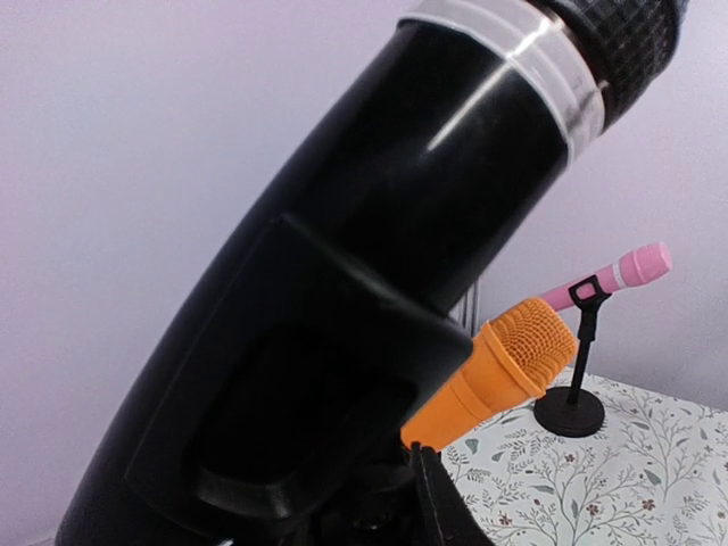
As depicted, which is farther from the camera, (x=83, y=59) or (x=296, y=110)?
(x=296, y=110)

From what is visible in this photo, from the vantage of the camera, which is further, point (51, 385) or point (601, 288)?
point (601, 288)

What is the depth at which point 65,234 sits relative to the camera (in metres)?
0.290

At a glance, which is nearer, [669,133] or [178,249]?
[178,249]

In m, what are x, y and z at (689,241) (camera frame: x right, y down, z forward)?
(0.529, -0.042, 0.467)

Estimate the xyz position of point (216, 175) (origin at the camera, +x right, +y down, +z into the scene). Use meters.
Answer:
(-0.156, -0.099, 0.393)

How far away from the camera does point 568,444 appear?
0.435 meters

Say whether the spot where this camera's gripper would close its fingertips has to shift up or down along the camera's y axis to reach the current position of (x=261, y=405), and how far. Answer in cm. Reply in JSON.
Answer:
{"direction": "up", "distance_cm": 3.3}

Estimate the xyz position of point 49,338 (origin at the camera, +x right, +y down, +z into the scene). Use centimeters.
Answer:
(-30.1, 6.9, 28.8)

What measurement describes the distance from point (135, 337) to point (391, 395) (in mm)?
390

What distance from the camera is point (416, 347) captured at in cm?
4.8

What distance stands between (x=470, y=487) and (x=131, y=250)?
45.2 cm

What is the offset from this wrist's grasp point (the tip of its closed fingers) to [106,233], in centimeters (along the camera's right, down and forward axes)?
(-24.6, -8.5, 22.6)

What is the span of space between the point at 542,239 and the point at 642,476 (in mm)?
448

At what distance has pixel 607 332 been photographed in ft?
1.977

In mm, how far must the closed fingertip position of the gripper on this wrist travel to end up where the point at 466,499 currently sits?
369

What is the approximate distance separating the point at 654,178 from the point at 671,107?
12.1 centimetres

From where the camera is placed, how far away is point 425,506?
61 mm

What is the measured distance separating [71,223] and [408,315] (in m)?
0.374

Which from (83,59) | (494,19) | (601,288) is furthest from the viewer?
(601,288)

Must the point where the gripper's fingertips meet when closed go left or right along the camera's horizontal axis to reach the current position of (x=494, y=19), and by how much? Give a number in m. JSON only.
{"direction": "right", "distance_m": 0.018}

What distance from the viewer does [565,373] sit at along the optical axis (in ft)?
1.955

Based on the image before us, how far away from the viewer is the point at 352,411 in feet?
0.165

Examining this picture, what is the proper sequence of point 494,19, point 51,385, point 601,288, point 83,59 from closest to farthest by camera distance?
point 494,19 → point 83,59 → point 51,385 → point 601,288

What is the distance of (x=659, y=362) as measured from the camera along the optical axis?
0.534 meters

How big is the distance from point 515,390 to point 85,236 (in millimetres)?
372

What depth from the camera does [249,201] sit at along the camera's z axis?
1.406 feet
